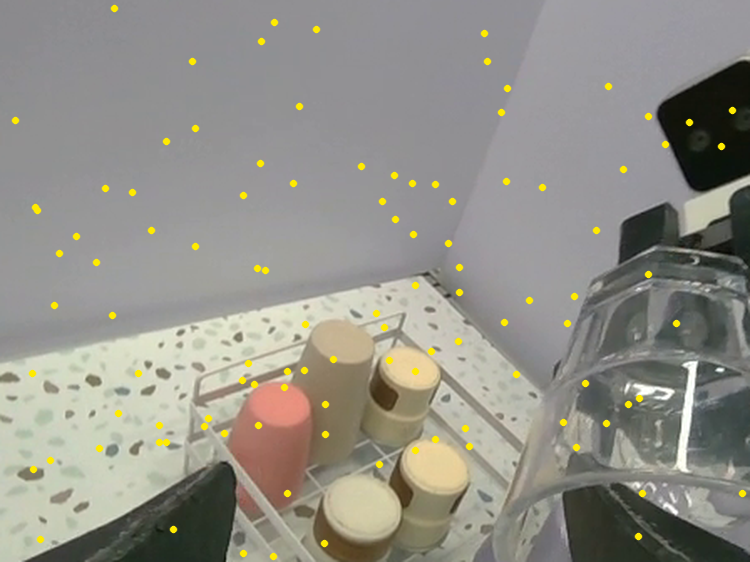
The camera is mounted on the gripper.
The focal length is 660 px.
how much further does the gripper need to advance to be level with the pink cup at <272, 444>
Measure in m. roughly 0.231 m
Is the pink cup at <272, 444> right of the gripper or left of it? left
